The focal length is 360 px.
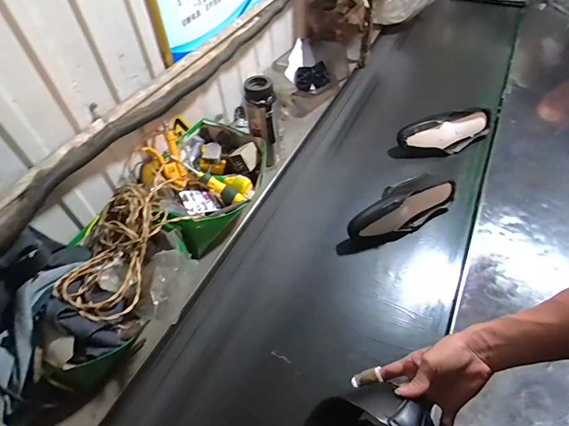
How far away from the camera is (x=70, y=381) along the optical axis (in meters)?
0.616

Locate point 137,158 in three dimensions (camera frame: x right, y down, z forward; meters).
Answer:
(-0.346, -0.130, 0.852)

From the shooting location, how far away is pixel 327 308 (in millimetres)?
785

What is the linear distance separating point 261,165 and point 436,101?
2.669ft

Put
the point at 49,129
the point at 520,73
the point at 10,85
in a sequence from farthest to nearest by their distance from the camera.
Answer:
the point at 520,73 > the point at 49,129 > the point at 10,85

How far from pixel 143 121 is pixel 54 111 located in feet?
0.535

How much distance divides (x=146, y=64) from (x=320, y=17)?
91.5cm

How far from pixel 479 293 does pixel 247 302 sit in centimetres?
48.7

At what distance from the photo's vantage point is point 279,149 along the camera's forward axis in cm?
107.1

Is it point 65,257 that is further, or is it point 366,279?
point 366,279

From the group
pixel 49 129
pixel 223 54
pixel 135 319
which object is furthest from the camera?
pixel 223 54

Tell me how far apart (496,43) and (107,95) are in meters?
1.445

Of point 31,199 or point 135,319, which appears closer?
point 31,199

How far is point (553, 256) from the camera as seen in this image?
0.794 metres

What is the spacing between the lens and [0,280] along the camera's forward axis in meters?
0.593

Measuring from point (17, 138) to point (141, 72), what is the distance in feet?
0.933

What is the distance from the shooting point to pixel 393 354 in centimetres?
70.6

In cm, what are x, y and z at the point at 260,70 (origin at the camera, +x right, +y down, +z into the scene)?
(-8.1, -48.5, 122.5)

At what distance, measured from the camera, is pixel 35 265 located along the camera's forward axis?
1.986 feet

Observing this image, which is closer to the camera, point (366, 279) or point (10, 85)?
point (10, 85)

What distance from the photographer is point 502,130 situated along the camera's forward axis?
1.032 metres

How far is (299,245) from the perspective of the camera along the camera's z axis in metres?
0.901

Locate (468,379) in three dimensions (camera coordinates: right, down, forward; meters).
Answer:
(0.253, 0.230, 0.496)
